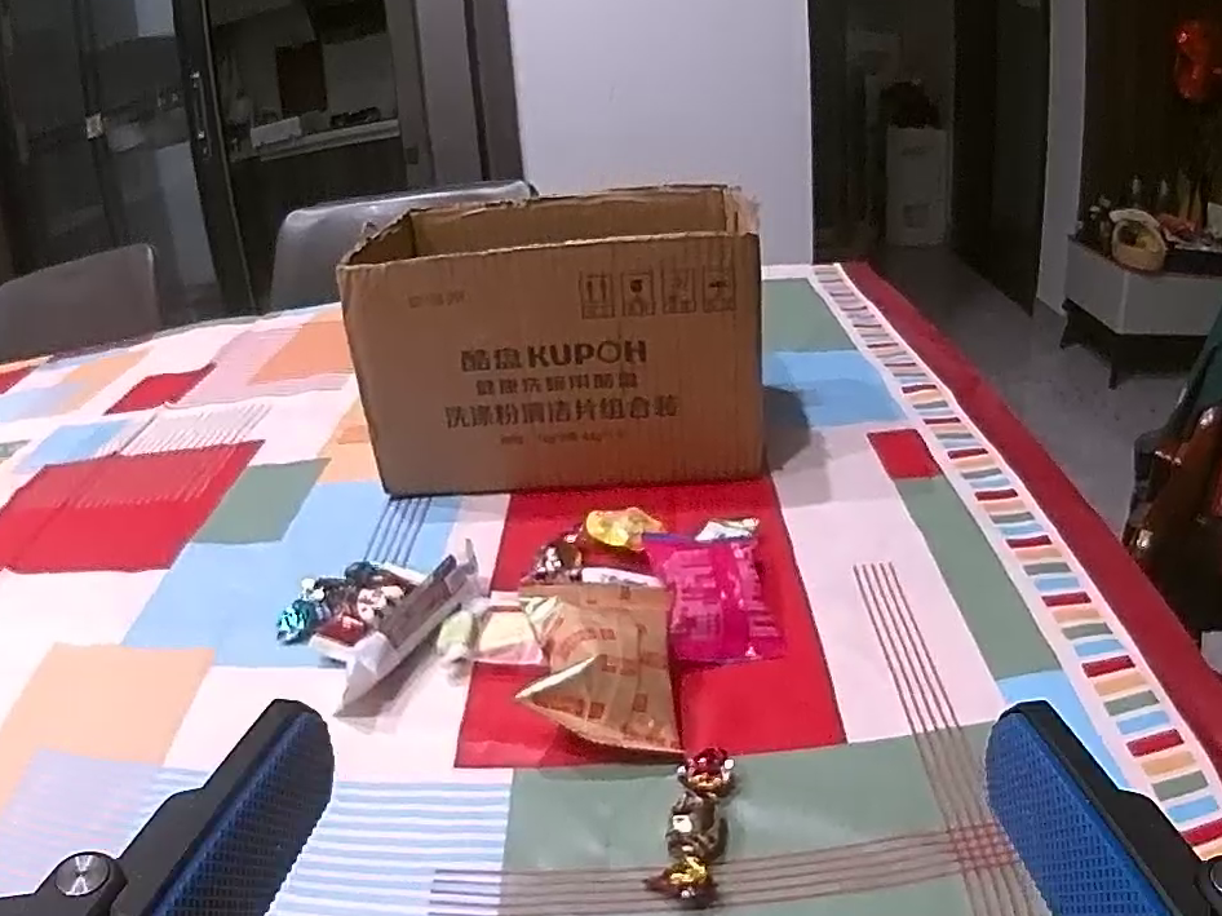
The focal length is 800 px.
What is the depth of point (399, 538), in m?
0.440
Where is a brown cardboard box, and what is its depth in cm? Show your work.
Location: (558, 339)
Edges: (353, 356), (760, 327)
Apparent size = sqrt((760 - 353)^2 + (356 - 327)^2) = 408 px
Physical size: about 22.6 cm
Depth = focal length * physical size / apparent size = 800 * 22.6 / 408 = 44.3 cm
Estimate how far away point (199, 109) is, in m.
1.464
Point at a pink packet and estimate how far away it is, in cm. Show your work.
Location: (724, 618)
Edges: (669, 606), (760, 582)
Apparent size = sqrt((760 - 669)^2 + (606 - 582)^2) = 94 px
Physical size: about 4.3 cm
Depth = focal length * physical size / apparent size = 800 * 4.3 / 94 = 36.6 cm
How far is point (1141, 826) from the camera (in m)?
0.072
